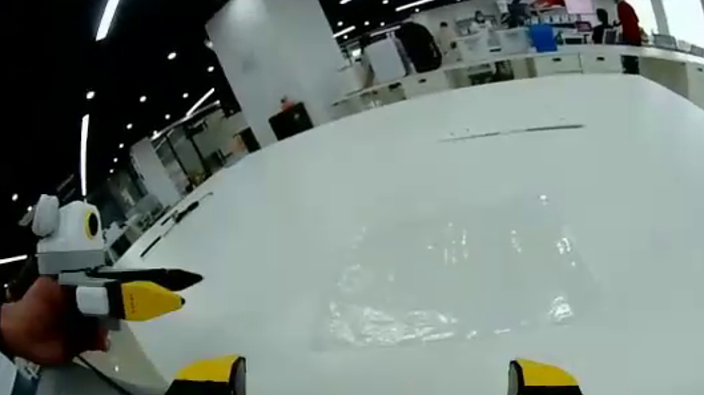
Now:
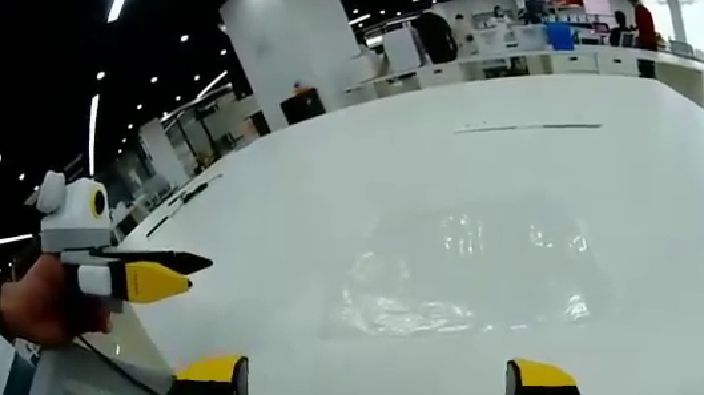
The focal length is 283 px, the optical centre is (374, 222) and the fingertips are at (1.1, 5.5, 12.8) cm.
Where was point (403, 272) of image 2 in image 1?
[390, 282]
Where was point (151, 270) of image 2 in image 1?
[146, 289]
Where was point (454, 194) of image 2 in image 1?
[439, 202]
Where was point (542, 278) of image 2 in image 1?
[528, 282]
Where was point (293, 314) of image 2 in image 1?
[285, 327]
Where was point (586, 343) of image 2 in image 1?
[575, 344]
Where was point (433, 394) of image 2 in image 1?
out of view
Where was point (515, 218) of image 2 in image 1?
[501, 223]
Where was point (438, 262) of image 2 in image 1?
[425, 271]
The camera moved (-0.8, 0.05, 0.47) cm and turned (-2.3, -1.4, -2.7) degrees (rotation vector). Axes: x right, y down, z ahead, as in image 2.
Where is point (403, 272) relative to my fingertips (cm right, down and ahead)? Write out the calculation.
Same point in image 1: (390, 282)
Lens distortion: small
Corrected for the turn = (390, 282) rotated by (2.3, 1.4, 2.7) degrees = (394, 271)
Parallax in x = 394 − 403 = -9 px, too small to triangulate
Depth ≈ 26.1 cm
Right of the camera = (x − centre x) × depth ÷ focal length = (403 − 374) × 26.1 ÷ 283 = 2.7 cm
Down from the camera = (y − centre y) × depth ÷ focal length = (272 − 222) × 26.1 ÷ 283 = 4.6 cm
From the fingertips = (right, down, depth) − fingertips = (2.7, 4.6, 26.1) − (1.1, 5.5, 12.8) = (1.6, -0.9, 13.3) cm
If I closed now, would that point be between the fingertips? no
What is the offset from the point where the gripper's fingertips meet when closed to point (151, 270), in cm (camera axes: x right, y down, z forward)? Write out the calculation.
Same point in image 1: (146, 289)
Lens distortion: too large to triangulate
Depth ≈ 15.4 cm
Right of the camera ≈ -16.0 cm
Down from the camera ≈ 3.5 cm
From the fingertips = (right, down, depth) − fingertips = (-16.0, 3.5, 15.4) − (1.1, 5.5, 12.8) = (-17.1, -2.0, 2.6) cm
If I closed now, would that point be between the fingertips? no
